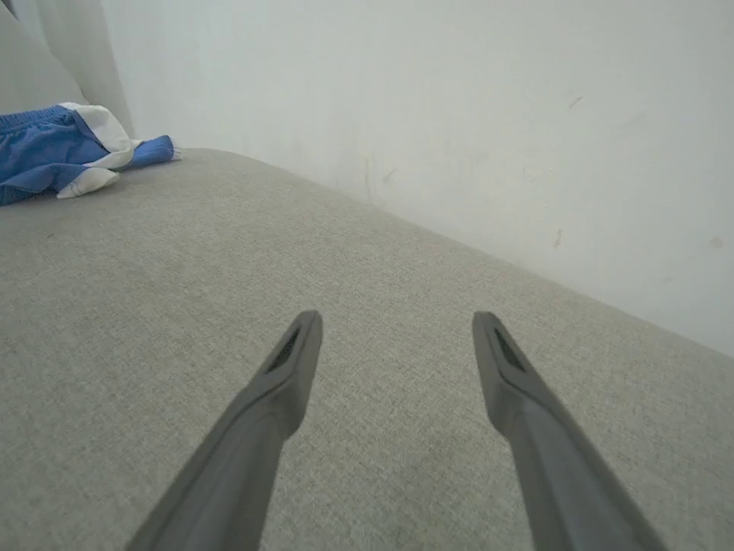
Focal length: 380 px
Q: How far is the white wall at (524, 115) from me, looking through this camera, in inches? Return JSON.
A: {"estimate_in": 14.3}
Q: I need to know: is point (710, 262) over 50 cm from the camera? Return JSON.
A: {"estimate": false}
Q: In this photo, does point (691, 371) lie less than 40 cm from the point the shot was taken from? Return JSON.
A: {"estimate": true}
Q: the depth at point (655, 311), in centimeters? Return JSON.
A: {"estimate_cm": 33.9}
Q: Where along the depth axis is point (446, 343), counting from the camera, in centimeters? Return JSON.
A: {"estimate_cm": 20.1}
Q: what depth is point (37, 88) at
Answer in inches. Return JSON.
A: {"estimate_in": 34.6}
